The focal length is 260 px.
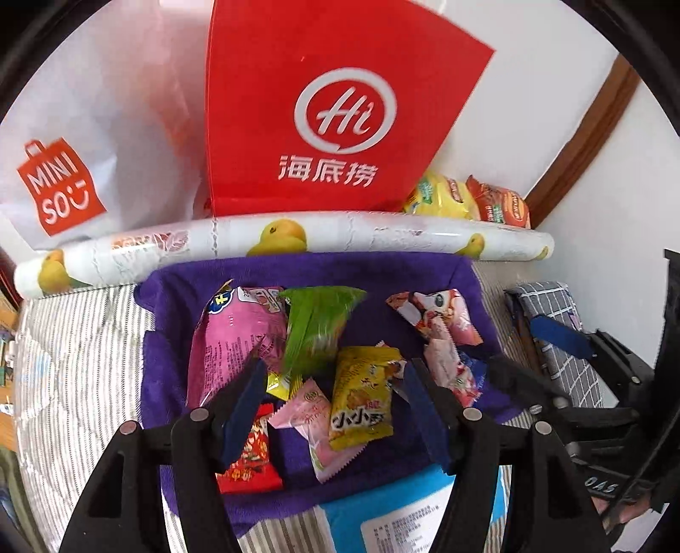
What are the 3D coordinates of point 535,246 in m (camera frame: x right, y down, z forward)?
(0.367, -0.090, 0.372)

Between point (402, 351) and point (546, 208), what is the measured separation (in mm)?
593

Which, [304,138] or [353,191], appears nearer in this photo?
[304,138]

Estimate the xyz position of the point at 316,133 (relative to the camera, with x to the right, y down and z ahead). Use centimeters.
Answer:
(-1.6, -13.6, 19.0)

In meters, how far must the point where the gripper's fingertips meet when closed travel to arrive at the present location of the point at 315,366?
0.068

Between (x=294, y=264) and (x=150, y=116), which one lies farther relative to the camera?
(x=294, y=264)

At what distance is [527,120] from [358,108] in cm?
40.7

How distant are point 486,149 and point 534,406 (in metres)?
0.465

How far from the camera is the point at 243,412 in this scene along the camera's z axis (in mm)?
81

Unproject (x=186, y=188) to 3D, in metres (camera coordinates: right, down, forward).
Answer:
(-0.151, -0.108, 0.218)

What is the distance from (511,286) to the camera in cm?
37.9

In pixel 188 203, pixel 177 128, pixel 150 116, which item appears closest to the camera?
pixel 150 116

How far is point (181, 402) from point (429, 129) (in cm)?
31.3

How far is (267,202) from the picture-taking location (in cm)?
24.9

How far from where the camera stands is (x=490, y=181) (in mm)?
448

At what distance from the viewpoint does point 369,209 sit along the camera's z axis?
28.8cm

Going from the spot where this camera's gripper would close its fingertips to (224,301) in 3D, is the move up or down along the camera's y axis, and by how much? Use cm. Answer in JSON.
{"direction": "up", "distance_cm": 3.0}

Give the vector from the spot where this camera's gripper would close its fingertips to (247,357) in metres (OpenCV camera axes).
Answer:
(-0.058, 0.006, 0.030)

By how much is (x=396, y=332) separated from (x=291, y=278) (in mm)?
119

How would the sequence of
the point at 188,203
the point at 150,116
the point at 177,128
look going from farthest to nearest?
the point at 188,203 > the point at 177,128 > the point at 150,116

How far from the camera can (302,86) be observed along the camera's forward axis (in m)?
0.146

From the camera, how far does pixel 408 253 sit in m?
0.281

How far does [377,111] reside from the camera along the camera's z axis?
17.6 cm

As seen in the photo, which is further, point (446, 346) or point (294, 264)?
point (294, 264)

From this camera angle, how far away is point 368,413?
181 mm

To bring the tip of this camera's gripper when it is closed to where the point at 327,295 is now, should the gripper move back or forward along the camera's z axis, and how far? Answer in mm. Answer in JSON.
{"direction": "forward", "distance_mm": 50}

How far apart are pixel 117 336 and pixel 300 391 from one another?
0.187 m
